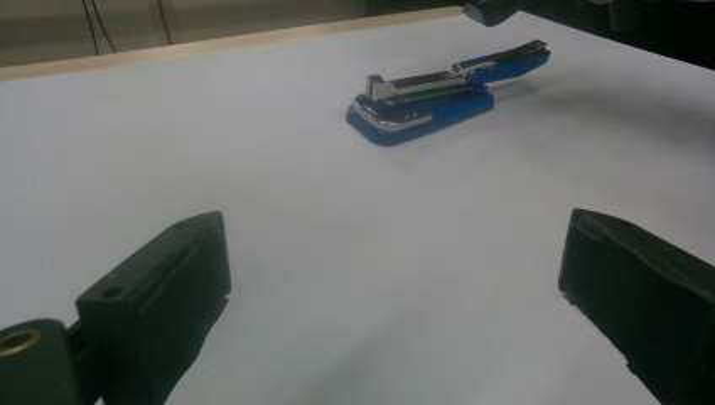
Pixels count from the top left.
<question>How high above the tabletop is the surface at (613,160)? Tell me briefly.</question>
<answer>It's 0.0 inches up.</answer>
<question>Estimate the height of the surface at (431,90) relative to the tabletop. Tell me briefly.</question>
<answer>It's 1.0 inches up.</answer>
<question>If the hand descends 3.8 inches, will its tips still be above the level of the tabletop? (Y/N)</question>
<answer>N.</answer>
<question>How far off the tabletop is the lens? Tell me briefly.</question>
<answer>The camera is at 6.1 inches.</answer>
